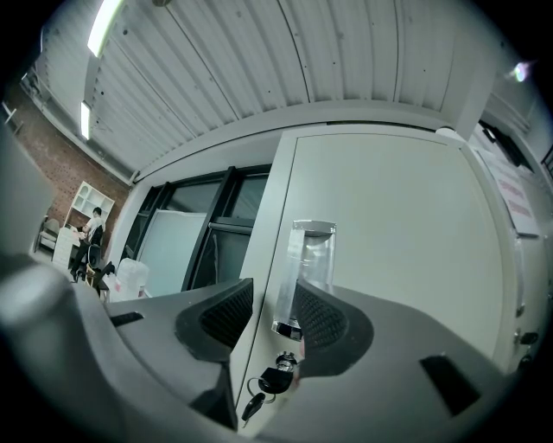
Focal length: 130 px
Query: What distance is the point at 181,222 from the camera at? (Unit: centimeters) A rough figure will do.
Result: Roughly 150 cm.
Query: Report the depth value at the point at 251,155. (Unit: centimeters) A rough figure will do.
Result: Roughly 125 cm.
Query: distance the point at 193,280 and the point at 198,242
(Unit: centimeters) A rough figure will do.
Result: Roughly 34 cm.
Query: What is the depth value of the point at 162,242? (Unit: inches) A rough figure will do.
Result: Roughly 59 in.
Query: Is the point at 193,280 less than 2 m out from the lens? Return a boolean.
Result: True
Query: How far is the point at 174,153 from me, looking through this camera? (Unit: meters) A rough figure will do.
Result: Roughly 1.65 m.
